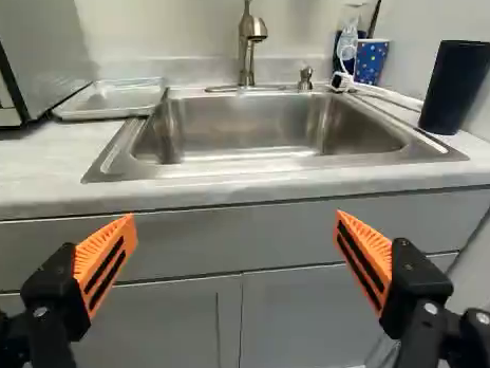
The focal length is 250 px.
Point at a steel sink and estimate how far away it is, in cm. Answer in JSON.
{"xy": [249, 126], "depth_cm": 80.8}
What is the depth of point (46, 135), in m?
0.508
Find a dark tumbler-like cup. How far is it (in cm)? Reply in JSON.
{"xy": [454, 90], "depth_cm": 46.0}
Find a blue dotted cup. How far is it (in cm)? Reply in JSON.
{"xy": [371, 61], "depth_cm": 73.8}
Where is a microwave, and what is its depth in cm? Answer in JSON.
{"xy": [31, 25], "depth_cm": 50.6}
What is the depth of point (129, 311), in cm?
48.0
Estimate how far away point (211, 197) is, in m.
0.371
